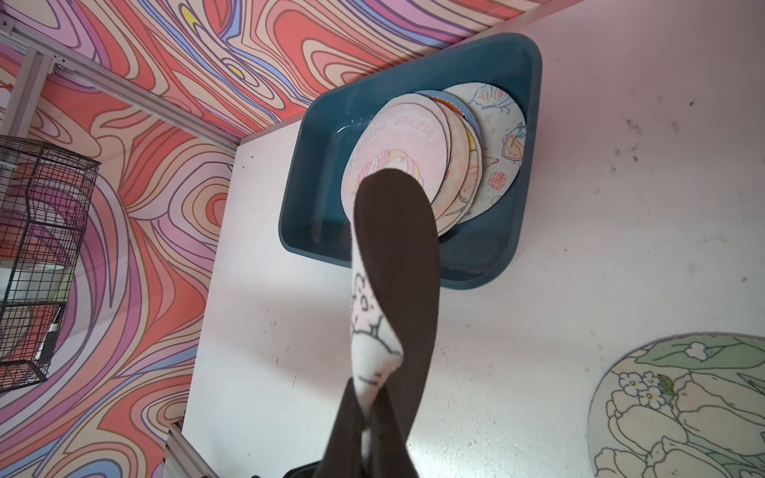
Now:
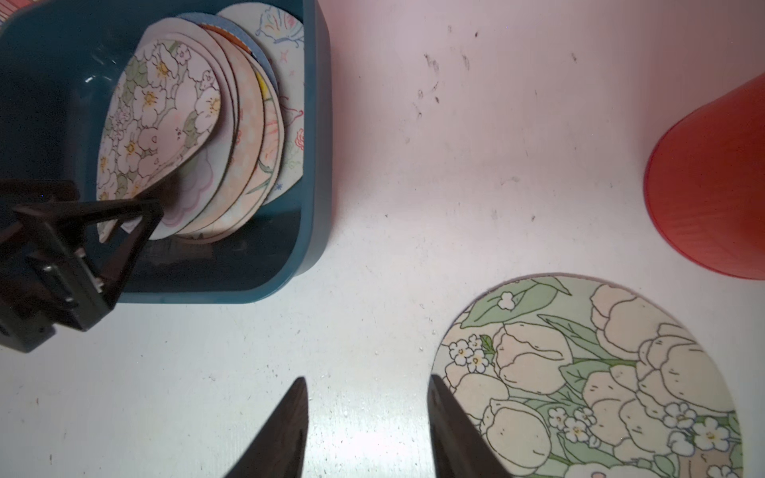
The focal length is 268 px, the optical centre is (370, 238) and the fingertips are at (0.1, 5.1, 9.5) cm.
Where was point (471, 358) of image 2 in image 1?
[644, 392]
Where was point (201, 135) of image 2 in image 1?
[421, 169]
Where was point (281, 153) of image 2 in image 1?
[477, 189]
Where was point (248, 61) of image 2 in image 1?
[462, 122]
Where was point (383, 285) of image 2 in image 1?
[553, 306]
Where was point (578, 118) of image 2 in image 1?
out of view
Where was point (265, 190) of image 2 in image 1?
[460, 214]
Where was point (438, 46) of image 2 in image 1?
[644, 113]
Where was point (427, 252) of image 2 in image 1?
[605, 288]
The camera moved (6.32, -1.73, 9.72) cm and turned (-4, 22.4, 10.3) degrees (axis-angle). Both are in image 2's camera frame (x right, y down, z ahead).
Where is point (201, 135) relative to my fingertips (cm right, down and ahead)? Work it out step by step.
Same point in image 1: (421, 169)
Lens distortion: small
Corrected for the turn = (421, 169) rotated by (4, -22.4, -10.3) degrees = (300, 149)
Shift in x = 300 - 201 = 99 px
Pixels from centre = 300 - 370 = -70 px
Depth = (focal length * move right - pixels from centre * move ahead) / shift = (268 * 6.32 - (-70) * 9.72) / 99 = (1693.76 - (-680.4)) / 99 = 2374.16 / 99 = 24.0 cm
Right of the camera ~ -15.2 cm
Down from the camera ~ -8.6 cm
Offset = (right, down, depth) - fingertips = (-15.2, -8.6, 24.0) - (0.1, 5.1, 9.5) = (-15.3, -13.7, 14.5) cm
Is that point where the fingertips would close? no
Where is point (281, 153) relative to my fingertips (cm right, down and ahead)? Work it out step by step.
Same point in image 1: (477, 189)
Lens distortion: small
Corrected for the turn = (477, 189) rotated by (4, -22.4, -10.3) degrees = (357, 165)
Shift in x = 357 - 281 = 76 px
Pixels from centre = 357 - 370 = -13 px
Depth = (focal length * move right - pixels from centre * move ahead) / shift = (268 * 6.32 - (-13) * 9.72) / 76 = (1693.76 - (-126.36)) / 76 = 1820.12 / 76 = 23.9 cm
Right of the camera ~ -7.9 cm
Down from the camera ~ -7.0 cm
Offset = (right, down, depth) - fingertips = (-7.9, -7.0, 23.9) - (0.1, 5.1, 9.5) = (-8.0, -12.1, 14.4) cm
Is that point where the fingertips would close? no
